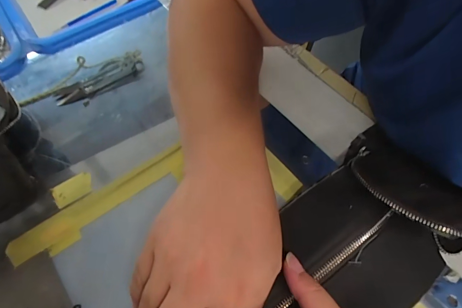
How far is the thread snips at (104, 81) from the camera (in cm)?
35.1
